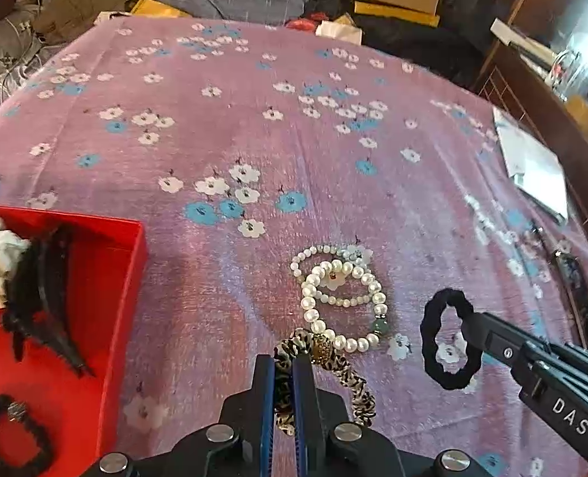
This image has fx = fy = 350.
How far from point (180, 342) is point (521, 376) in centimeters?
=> 19.5 cm
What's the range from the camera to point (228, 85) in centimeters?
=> 39.1 cm
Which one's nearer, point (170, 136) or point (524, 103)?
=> Point (170, 136)
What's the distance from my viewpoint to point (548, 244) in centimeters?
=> 37.4 cm
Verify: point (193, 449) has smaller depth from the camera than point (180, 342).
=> Yes
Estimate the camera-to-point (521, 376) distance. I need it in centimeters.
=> 12.4 cm
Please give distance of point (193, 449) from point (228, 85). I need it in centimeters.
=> 40.6 cm
